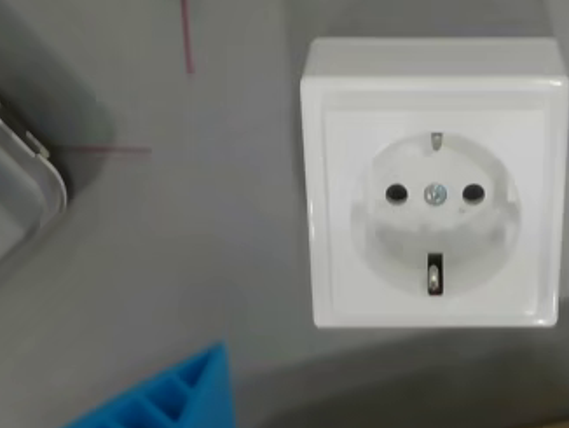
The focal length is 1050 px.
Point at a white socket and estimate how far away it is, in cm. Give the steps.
Position in the image: (433, 135)
Edge pixels: (435, 39), (435, 325)
Size in pixels = 325 − 39 = 286 px
True size ≈ 7.2 cm
Depth = focal length × true size / size in pixels = 1050 × 7.2 / 286 = 26.4 cm
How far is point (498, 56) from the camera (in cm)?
25.3
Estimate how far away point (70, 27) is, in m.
0.273
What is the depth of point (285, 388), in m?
0.322
